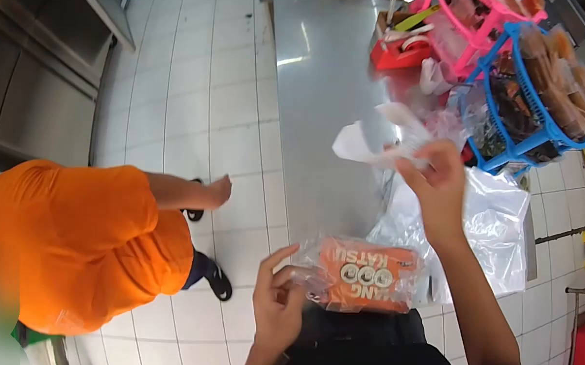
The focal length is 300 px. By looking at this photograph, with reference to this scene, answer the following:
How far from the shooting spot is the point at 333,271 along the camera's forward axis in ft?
1.593

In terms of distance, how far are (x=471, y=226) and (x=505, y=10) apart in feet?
1.713

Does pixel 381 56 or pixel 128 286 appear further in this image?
pixel 381 56

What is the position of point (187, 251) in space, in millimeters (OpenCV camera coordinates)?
(-301, 193, 797)

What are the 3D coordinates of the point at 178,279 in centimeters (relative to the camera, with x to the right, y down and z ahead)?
(-31.9, 26.3, 75.3)

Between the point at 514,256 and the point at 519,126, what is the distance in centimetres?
33.9

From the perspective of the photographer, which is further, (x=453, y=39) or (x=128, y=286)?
(x=453, y=39)

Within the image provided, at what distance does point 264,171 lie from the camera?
1643 millimetres

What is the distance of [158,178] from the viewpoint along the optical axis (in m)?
0.556

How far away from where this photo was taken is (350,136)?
17.85 inches

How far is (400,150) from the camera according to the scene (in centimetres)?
36.0

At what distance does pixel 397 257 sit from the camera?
490 millimetres

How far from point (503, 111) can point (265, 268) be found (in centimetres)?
58.5

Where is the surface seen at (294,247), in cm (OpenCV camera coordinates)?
(0.2, 8.1, 36.7)

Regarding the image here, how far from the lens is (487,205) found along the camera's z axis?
0.629 meters

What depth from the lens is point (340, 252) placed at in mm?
494

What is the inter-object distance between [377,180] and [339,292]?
318 mm

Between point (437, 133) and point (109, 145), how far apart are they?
75.94 inches

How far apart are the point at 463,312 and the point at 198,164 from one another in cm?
158.2

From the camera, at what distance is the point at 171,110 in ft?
5.836
